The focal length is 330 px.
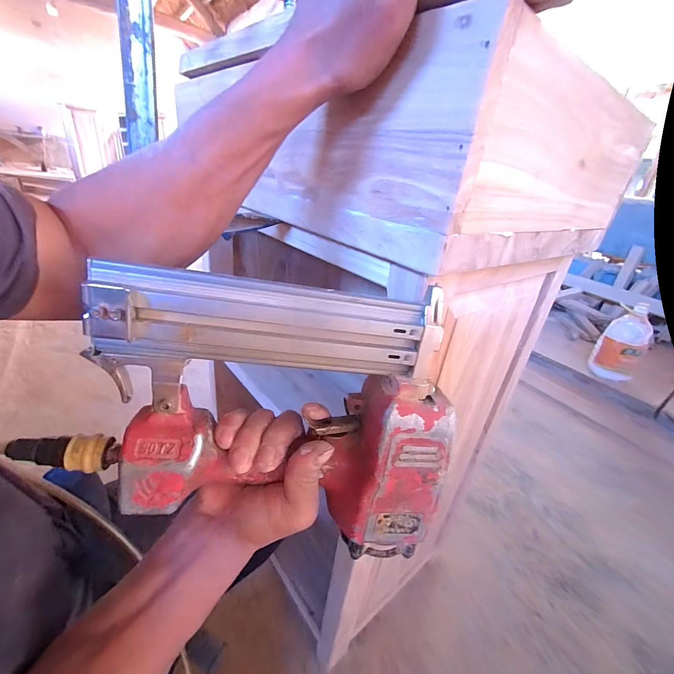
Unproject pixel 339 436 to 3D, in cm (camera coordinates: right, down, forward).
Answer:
(0.2, 7.9, 26.0)

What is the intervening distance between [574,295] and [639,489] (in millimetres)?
1384

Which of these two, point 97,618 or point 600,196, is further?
point 600,196

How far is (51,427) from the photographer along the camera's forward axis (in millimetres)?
1031

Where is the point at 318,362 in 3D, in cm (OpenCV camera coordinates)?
(-1.3, 1.8, 23.9)

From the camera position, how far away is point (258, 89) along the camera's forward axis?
0.22 meters

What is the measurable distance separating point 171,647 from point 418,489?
21.0 centimetres

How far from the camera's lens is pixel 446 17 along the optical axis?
18.8 centimetres

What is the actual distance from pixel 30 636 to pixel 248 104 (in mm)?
415

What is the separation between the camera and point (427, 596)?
72.0 centimetres

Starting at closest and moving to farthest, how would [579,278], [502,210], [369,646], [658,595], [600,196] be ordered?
[502,210], [600,196], [369,646], [658,595], [579,278]

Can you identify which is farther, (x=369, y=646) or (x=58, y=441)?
(x=369, y=646)

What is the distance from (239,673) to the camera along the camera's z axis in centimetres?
66.4

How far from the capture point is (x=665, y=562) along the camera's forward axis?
82.8 centimetres

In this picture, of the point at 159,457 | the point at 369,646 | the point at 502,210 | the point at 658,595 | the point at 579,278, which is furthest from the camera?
the point at 579,278

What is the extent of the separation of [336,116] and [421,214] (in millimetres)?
116

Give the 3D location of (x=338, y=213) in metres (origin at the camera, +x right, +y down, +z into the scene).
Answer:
(0.001, -0.110, 0.293)

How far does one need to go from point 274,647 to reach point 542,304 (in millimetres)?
830

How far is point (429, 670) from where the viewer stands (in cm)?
63.3

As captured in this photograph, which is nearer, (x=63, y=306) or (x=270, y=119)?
(x=270, y=119)

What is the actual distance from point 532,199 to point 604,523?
106.9cm

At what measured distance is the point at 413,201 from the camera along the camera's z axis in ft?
0.75

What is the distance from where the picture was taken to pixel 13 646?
0.23m
